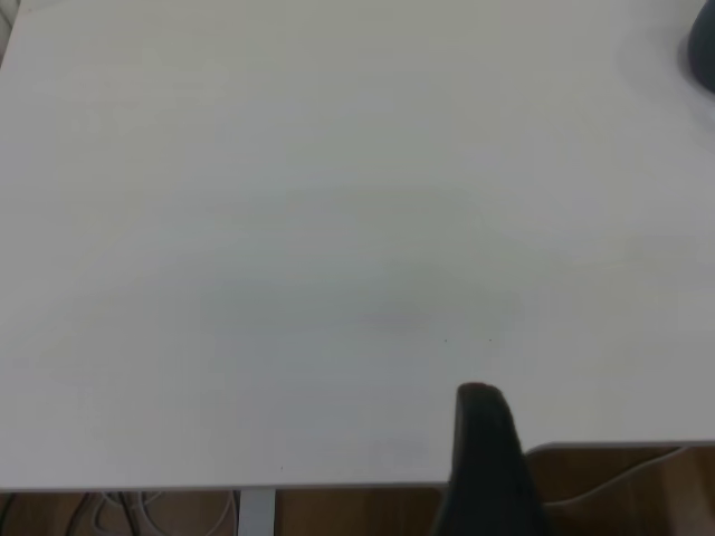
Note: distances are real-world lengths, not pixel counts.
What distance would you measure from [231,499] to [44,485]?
0.759 m

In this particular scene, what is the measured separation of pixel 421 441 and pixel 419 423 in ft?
0.040

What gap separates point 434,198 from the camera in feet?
1.786

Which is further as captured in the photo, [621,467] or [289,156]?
[621,467]

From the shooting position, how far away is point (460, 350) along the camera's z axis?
0.490 meters

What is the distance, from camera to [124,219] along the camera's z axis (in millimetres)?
544

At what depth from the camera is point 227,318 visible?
505 mm

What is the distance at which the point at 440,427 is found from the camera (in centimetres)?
10.7

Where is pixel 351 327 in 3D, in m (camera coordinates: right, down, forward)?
(-0.010, 0.038, 0.499)

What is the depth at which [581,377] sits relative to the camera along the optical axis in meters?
0.479

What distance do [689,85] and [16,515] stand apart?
3.949 ft

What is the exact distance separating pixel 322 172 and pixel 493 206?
0.140 meters

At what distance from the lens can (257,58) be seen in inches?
24.06

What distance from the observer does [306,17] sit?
2.069 ft

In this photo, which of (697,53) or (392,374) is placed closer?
(392,374)

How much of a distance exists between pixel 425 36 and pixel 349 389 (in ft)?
1.087

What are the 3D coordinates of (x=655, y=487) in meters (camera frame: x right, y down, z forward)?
(0.507, 0.370, 1.209)

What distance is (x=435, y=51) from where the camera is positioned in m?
0.608

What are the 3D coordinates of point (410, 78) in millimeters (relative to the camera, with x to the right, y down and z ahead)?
(39, -172, 597)

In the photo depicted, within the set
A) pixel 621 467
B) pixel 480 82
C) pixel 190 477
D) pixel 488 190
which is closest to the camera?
pixel 190 477

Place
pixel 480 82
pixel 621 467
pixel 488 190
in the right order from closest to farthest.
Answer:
pixel 488 190 → pixel 480 82 → pixel 621 467

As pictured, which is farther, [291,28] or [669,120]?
[291,28]

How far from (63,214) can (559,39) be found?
1.462ft
